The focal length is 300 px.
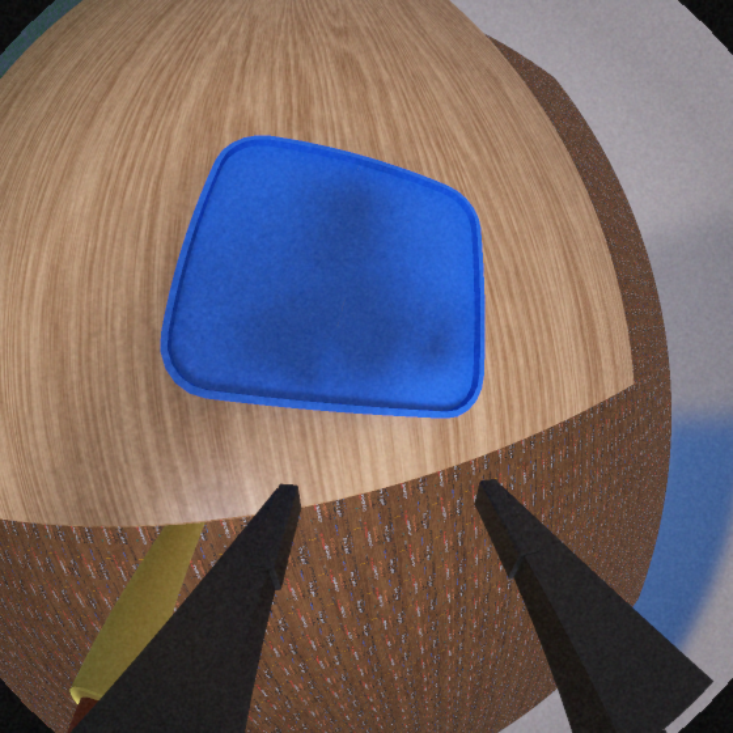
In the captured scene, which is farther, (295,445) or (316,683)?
(316,683)

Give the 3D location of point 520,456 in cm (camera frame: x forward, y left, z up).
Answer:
(131.9, -77.1, -45.0)

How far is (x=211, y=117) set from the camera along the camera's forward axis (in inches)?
6.94

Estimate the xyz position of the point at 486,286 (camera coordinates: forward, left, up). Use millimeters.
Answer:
(251, -109, 73)

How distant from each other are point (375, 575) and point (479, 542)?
54.5cm

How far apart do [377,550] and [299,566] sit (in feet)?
1.04

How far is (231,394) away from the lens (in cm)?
16.5

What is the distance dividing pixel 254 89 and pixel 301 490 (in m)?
0.36

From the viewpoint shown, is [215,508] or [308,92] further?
[308,92]

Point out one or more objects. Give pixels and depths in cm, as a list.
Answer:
- tray (327, 286): 19.8 cm

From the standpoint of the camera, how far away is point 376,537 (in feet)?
3.42

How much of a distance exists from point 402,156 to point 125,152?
258mm

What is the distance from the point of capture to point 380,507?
105.8cm

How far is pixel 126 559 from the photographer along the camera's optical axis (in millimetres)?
702

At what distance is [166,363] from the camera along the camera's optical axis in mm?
152

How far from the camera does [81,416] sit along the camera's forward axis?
13.5cm

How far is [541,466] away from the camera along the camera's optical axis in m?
1.37
